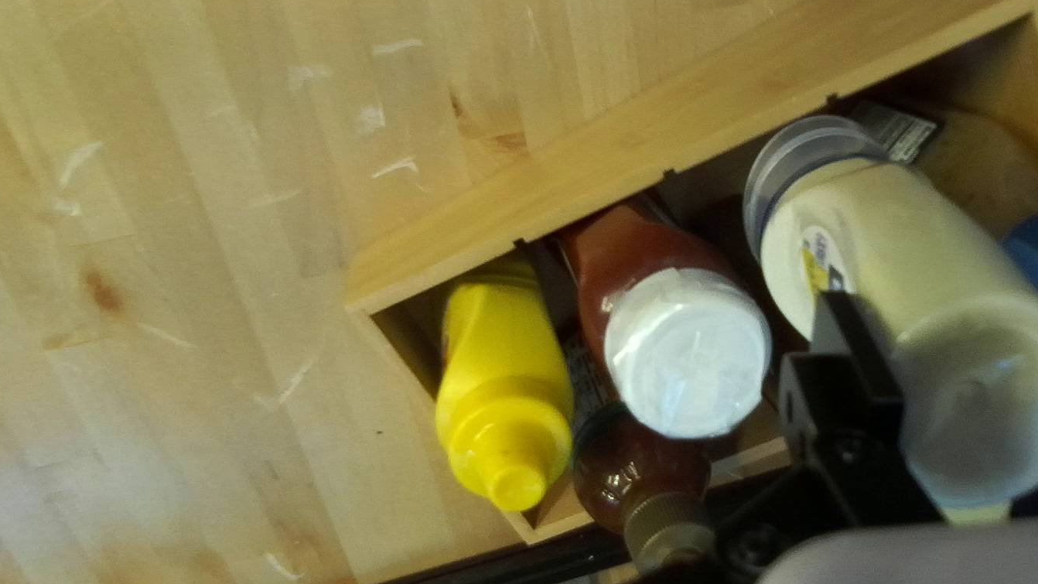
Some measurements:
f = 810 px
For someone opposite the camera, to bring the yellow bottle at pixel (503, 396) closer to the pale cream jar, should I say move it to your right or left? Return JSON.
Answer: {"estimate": "left"}
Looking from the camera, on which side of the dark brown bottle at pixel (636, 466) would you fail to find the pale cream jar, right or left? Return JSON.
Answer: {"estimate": "left"}
